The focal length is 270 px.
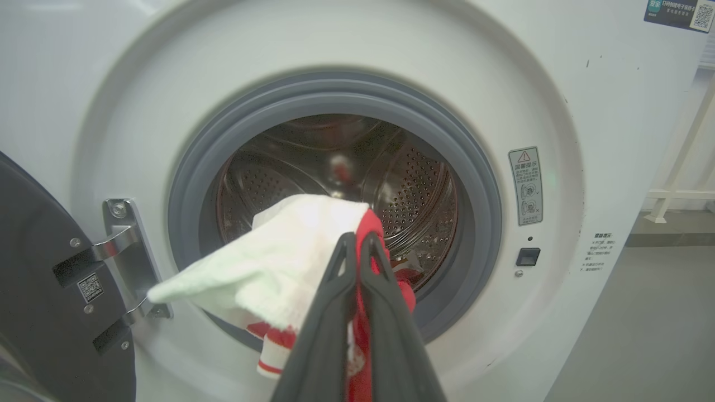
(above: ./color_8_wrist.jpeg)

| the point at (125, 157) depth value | 22.0 centimeters. |
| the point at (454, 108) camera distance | 22.6 centimeters. |
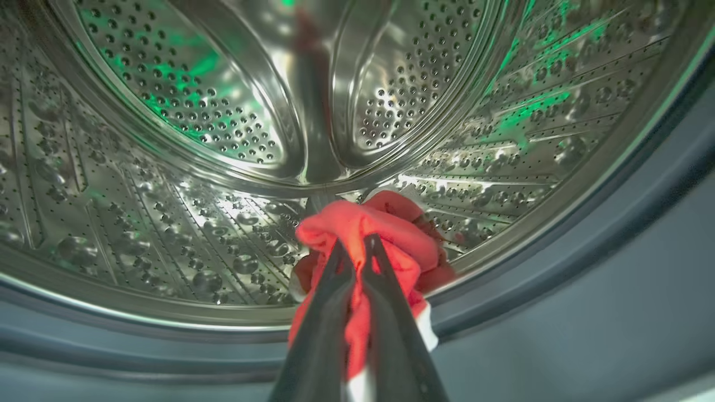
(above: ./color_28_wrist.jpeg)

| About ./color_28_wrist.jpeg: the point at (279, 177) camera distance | 37.9 centimeters. |
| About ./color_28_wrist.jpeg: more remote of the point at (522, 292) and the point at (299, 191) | The point at (299, 191). |
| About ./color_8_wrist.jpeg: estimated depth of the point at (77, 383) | 18.8 centimeters. |
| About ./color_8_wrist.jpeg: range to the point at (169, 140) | 21.8 centimeters. |
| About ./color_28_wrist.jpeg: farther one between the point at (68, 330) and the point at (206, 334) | The point at (206, 334). |
